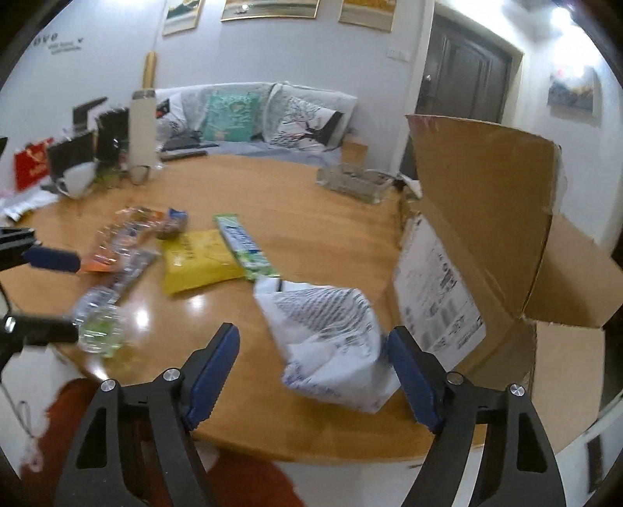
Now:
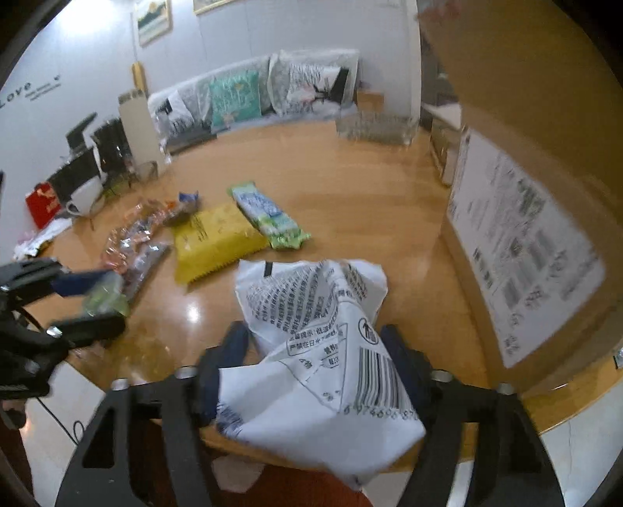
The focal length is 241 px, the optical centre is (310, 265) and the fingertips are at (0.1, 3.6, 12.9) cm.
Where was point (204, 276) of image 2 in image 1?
[187, 290]
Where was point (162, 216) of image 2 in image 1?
[153, 226]
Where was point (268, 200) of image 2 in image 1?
[249, 237]
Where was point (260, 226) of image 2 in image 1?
[239, 259]
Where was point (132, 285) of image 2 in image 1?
[121, 284]
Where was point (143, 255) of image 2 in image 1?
[133, 258]
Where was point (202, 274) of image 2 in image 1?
[186, 288]
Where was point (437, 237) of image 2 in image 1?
[382, 292]
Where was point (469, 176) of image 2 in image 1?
[413, 251]
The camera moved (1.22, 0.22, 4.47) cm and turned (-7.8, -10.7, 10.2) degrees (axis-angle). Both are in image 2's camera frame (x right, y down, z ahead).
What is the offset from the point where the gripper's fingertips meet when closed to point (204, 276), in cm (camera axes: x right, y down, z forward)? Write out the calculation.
Match in image 1: (187, 290)
Lens distortion: too large to triangulate
Depth ≈ 17.6 cm
Right of the camera ≈ -8.3 cm
Down from the camera ≈ 0.8 cm
Offset = (right, down, depth) − fingertips = (-8.3, 0.8, 17.6) − (0.1, 3.6, 12.9) = (-8.4, -2.8, 4.7) cm
Between the fingers? no
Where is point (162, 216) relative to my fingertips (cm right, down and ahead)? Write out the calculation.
Match in image 1: (153, 226)
Lens distortion: too large to triangulate
Depth ≈ 24.6 cm
Right of the camera ≈ -17.9 cm
Down from the camera ≈ -6.0 cm
Offset = (right, down, depth) − fingertips = (-17.9, -6.0, 24.6) − (0.1, 3.6, 12.9) = (-18.0, -9.6, 11.7) cm
Between the fingers? no
